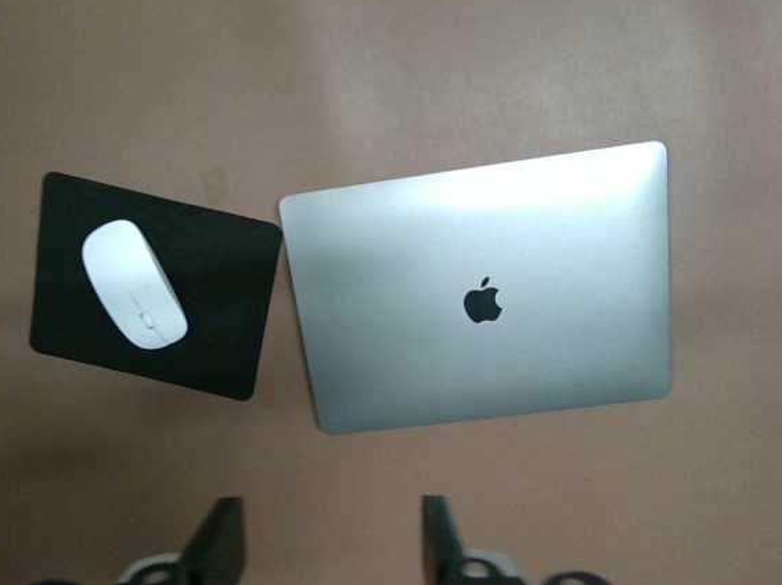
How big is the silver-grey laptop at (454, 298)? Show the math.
Physical size ≈ 30.3 cm
Endpoints: (300, 321), (669, 267)
Size in pixels = √((669 - 300)² + (321 - 267)²) = 373 px
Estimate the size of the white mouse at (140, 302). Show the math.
Physical size ≈ 11.0 cm
Endpoints: (101, 227), (163, 346)
Size in pixels = √((163 - 101)² + (346 - 227)²) = 134 px
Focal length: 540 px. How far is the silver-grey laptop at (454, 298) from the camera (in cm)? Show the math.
Depth = focal length · physical size / size in pixels = 540 · 30.3 / 373 = 43.9 cm
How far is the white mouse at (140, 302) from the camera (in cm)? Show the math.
Depth = focal length · physical size / size in pixels = 540 · 11.0 / 134 = 44.3 cm
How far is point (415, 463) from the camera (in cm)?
48.8
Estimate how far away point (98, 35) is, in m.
0.41
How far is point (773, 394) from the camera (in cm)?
45.3
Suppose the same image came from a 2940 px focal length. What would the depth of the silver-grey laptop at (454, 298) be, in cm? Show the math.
Depth = focal length · physical size / size in pixels = 2940 · 30.3 / 373 = 238.8 cm
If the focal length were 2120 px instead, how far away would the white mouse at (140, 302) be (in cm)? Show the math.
Depth = focal length · physical size / size in pixels = 2120 · 11.0 / 134 = 174.0 cm
